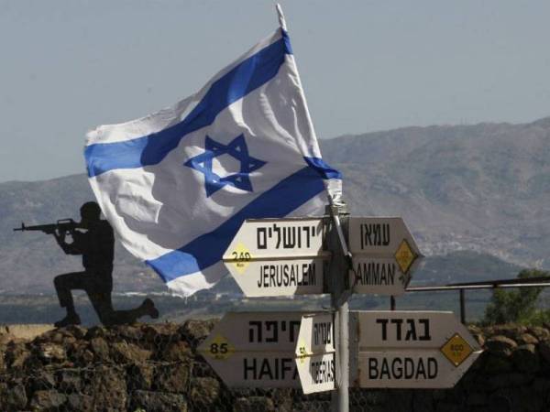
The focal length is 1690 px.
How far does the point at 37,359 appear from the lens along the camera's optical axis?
15.8 m

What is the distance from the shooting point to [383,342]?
356 inches

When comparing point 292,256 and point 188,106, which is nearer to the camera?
point 292,256

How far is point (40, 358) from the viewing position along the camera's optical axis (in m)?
15.8

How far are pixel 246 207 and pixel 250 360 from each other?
26.2 ft

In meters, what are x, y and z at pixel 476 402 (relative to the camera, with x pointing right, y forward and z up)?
(1.79, 15.02, -1.75)

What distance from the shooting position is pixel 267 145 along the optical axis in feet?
56.4

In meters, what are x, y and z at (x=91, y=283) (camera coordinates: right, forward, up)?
(-1.96, 18.03, -0.83)

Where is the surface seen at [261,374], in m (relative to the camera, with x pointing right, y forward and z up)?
(-0.07, 9.06, -0.91)

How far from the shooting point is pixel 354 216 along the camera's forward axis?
29.9ft

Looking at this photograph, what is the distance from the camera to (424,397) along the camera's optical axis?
1500 centimetres

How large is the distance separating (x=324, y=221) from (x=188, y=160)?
8442mm

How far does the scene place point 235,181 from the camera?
56.5 feet

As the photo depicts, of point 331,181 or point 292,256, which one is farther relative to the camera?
point 331,181

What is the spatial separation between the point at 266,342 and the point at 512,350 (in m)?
6.36

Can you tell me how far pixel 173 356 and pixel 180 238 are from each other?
65.5 inches

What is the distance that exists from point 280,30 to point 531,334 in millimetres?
4092

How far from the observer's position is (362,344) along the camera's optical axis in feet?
29.7

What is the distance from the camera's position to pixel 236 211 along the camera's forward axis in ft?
55.8

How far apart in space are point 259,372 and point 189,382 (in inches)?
258
